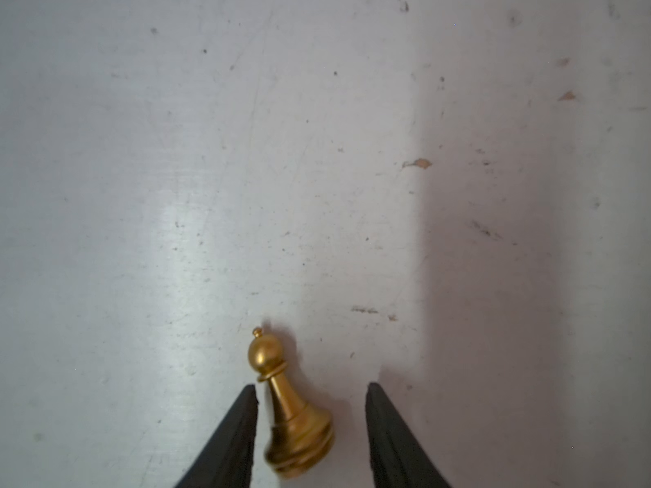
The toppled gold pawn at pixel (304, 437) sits 0.5 in from the gripper's fingertips.
